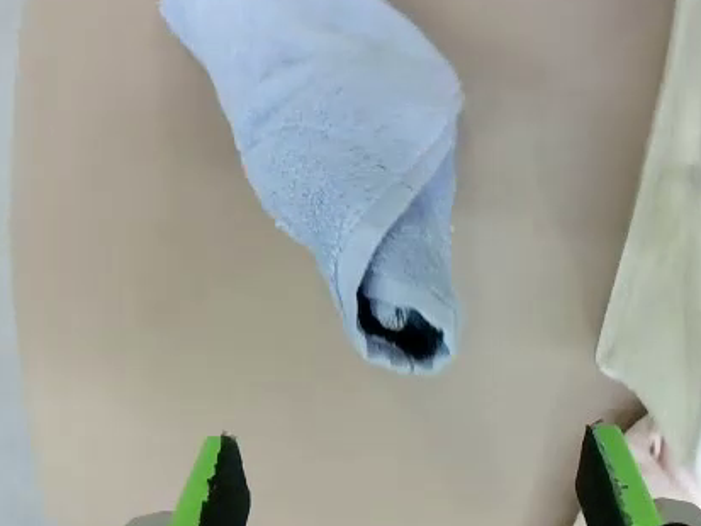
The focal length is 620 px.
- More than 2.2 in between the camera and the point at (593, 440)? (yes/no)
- Yes.
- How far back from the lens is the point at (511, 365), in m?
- About 0.380 m.
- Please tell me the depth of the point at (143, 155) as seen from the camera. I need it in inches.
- About 13.7 in.
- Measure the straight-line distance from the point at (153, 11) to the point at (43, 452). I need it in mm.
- About 333 mm.
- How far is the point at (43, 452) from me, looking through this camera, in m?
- About 0.425 m.
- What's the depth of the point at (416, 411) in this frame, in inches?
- About 15.5 in.
